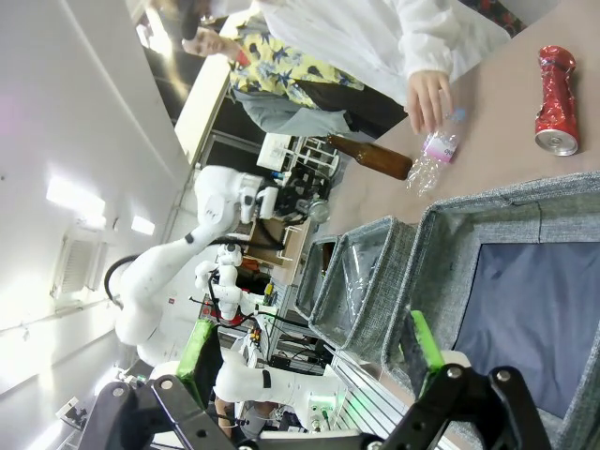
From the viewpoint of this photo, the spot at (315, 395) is 94.6cm away.
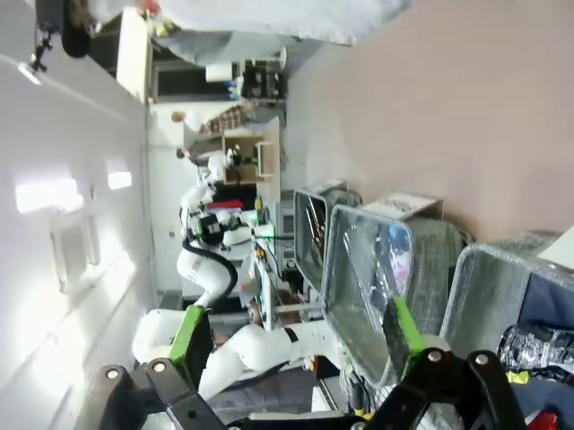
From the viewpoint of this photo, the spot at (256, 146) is 232.8cm away.
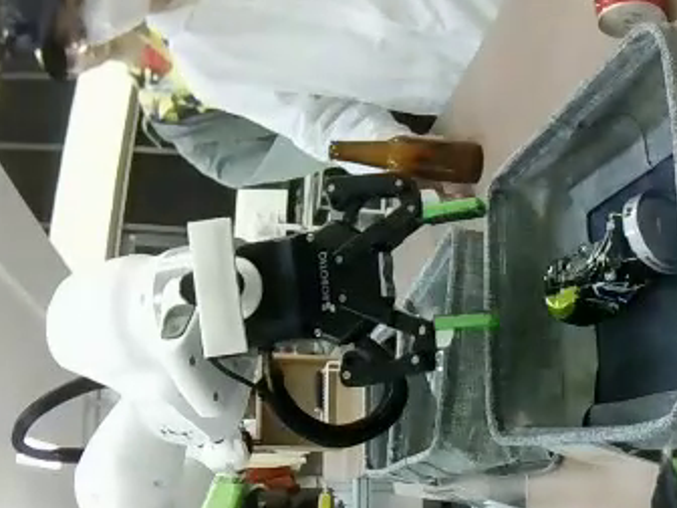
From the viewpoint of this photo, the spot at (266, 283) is 46.3cm away.
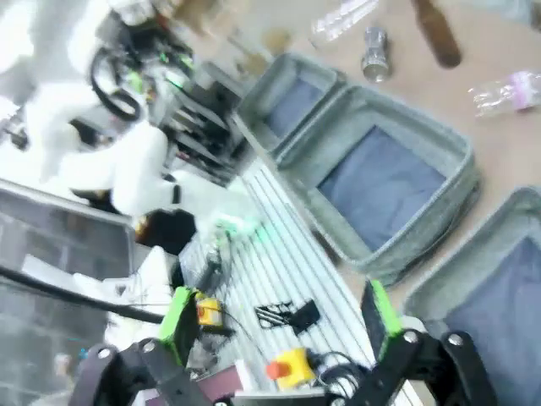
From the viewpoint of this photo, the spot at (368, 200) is 49.5cm away.
